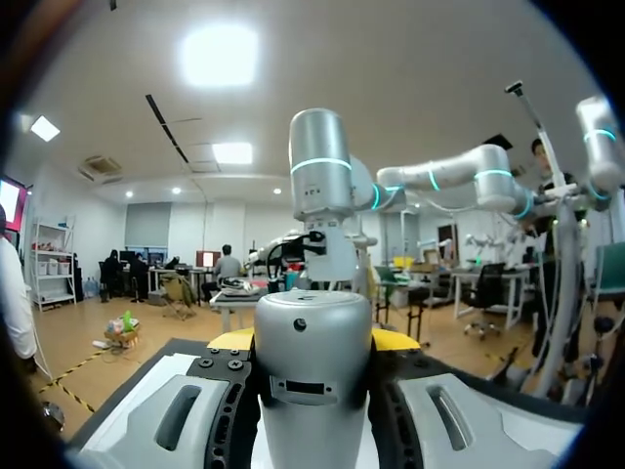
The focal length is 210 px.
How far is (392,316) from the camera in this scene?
3.061 m

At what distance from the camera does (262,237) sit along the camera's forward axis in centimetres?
452.4

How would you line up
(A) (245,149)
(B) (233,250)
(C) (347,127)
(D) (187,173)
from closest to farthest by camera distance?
1. (C) (347,127)
2. (A) (245,149)
3. (D) (187,173)
4. (B) (233,250)

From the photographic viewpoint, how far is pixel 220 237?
169.06 inches

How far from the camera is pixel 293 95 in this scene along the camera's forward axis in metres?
1.739

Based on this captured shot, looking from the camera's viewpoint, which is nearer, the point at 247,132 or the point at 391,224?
the point at 247,132

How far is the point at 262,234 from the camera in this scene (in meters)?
4.530

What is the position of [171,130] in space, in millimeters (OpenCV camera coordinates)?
(-1903, -1451, 1898)

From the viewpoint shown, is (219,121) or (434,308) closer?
(219,121)

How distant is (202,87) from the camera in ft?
4.510

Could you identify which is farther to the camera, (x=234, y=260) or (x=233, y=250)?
(x=233, y=250)

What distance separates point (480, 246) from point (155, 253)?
267.47 inches

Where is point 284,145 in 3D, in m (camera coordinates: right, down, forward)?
(-0.478, -1.406, 2.751)

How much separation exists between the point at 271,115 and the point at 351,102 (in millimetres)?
922

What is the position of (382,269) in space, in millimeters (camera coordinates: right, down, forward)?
(762, 322, 2344)

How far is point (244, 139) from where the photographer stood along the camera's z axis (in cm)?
249.2

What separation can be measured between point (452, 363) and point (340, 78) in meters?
2.871

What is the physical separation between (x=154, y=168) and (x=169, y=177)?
439 mm

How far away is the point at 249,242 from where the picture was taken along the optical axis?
444.4 cm

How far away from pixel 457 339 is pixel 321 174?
261.8 cm

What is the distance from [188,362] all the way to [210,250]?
173.74 inches

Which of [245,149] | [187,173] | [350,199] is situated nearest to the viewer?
[350,199]

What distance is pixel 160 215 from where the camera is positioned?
4.046 meters
